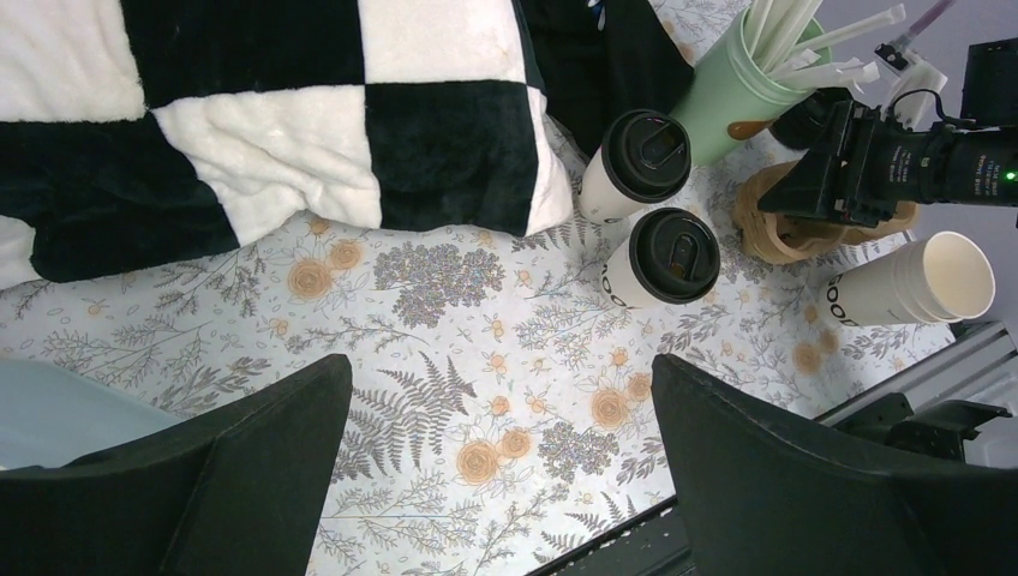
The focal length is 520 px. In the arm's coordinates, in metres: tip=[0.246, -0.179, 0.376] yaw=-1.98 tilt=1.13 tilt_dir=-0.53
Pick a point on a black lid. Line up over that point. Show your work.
Black lid: at (672, 243)
Where the gripper would land: (414, 401)
Gap right in the image ≈ 0.211 m
Gap up in the image ≈ 0.135 m
Image right, in the arm's axes = (cos(yaw), sin(yaw)) = (cos(-1.98), sin(-1.98)) = (-0.398, -0.917)
Image up, in the arm's axes = (-sin(yaw), cos(yaw)) = (0.917, -0.398)
Move = gap right · image right + gap up · image up = 0.211 · (-0.398, -0.917) + 0.135 · (0.917, -0.398) = (0.040, -0.247) m
Goal = tip + move = (0.246, -0.179) + (0.040, -0.247) = (0.286, -0.426) m
Length of the move = √(0.040² + (-0.247)²) = 0.250 m
Lined up before moving (within 0.02 m)? 0.250 ≥ 0.02, so no
